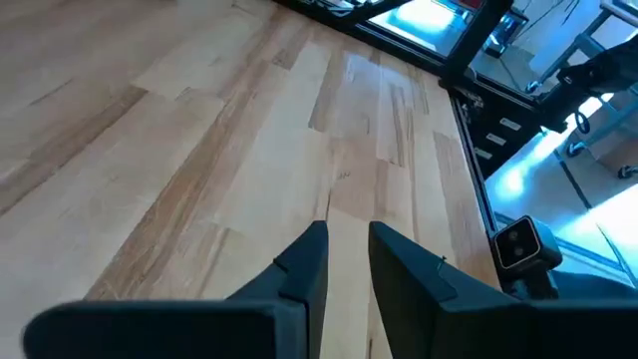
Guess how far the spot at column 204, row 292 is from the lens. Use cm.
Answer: Somewhere near 20.9 cm.
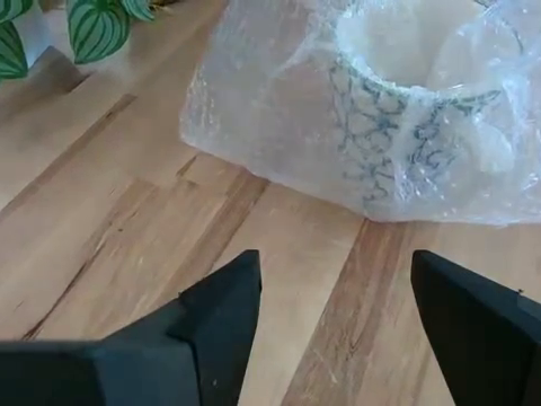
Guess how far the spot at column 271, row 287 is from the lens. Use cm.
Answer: Somewhere near 21.0 cm.
